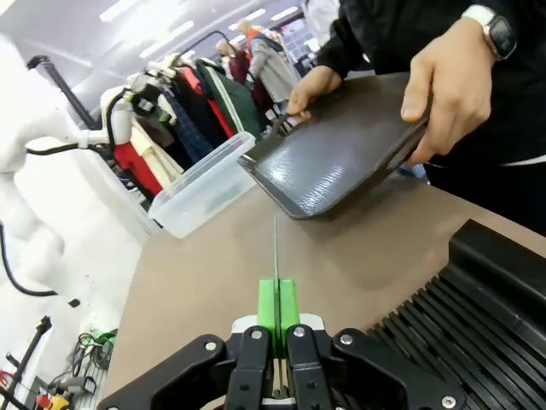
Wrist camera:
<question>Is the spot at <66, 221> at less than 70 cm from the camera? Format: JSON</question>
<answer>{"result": false}</answer>
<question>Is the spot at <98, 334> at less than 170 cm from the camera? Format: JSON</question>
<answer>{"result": true}</answer>
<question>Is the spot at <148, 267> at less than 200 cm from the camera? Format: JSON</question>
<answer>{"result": true}</answer>
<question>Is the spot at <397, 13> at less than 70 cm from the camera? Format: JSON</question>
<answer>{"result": true}</answer>
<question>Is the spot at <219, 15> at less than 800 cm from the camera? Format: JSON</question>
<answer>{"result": true}</answer>
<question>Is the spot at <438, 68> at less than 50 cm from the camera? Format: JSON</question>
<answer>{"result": true}</answer>
